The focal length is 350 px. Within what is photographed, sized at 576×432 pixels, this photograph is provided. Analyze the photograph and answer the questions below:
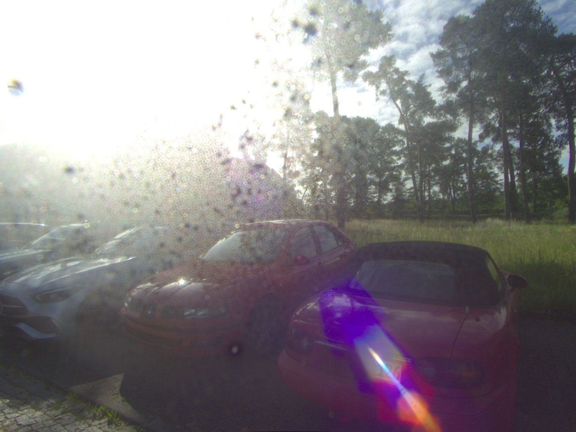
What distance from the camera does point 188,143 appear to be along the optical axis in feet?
41.1

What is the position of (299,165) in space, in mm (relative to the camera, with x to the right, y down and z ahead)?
(1884, -8199, 59393)

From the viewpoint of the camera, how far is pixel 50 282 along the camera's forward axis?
4.37 m

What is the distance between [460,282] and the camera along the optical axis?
3572 millimetres

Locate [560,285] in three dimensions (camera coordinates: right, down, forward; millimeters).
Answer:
(4662, 1141, 6042)

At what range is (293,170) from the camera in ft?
192

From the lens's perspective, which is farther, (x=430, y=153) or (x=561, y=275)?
(x=430, y=153)

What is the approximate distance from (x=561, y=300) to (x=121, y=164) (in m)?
11.7

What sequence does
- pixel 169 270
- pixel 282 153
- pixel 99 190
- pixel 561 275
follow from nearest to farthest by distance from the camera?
pixel 169 270 → pixel 561 275 → pixel 99 190 → pixel 282 153

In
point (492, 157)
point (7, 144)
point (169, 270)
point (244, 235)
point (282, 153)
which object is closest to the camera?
point (169, 270)

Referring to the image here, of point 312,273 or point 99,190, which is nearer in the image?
point 312,273

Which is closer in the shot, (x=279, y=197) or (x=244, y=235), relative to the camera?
(x=244, y=235)

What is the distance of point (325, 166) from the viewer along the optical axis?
5056 centimetres

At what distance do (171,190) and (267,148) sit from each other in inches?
176

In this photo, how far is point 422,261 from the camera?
9.82 ft

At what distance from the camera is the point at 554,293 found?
5342 millimetres

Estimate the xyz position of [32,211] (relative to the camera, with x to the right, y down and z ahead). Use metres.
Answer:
(-45.01, -0.78, 62.00)

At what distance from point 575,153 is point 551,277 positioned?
38824 millimetres

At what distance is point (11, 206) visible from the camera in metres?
66.4

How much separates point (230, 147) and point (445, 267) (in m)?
11.9

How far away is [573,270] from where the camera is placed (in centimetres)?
661

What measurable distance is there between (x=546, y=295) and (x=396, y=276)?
2.75m

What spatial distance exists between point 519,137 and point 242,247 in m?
52.1
